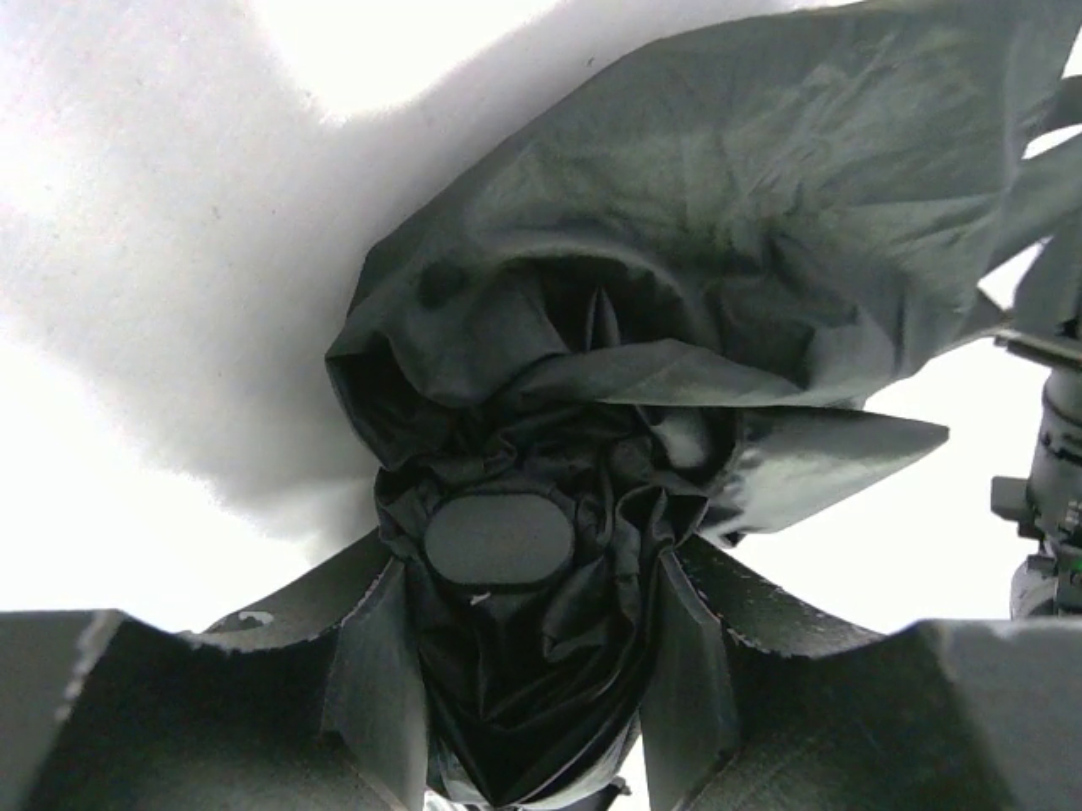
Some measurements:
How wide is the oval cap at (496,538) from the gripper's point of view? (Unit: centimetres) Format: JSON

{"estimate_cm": 1.4}

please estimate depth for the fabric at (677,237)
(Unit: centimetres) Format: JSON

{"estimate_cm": 12.1}

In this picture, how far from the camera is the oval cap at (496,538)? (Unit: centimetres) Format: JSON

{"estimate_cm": 10.5}

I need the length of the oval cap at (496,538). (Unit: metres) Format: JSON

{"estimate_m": 0.023}

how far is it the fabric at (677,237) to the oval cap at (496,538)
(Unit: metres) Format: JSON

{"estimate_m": 0.063}

